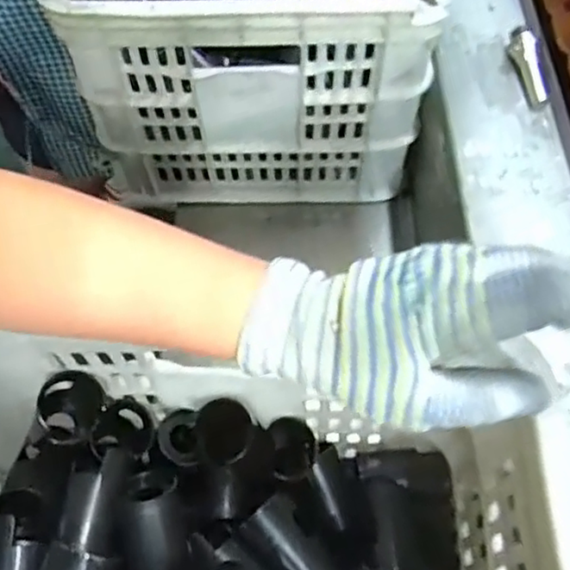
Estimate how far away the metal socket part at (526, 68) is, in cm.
56.4
